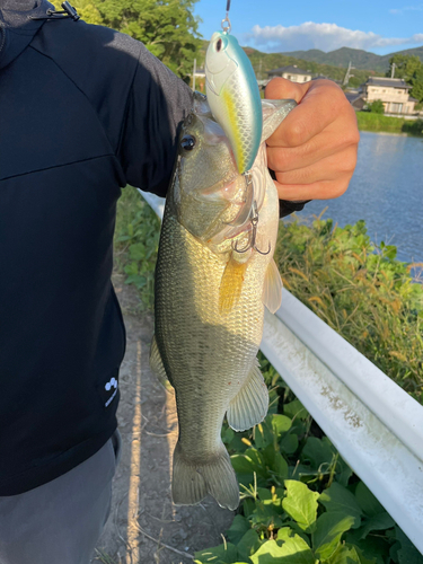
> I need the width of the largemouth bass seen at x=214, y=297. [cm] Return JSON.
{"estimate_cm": 10.3}
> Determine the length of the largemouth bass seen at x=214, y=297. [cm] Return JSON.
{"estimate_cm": 34.0}
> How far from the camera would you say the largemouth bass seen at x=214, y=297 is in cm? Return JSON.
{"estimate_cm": 44.9}
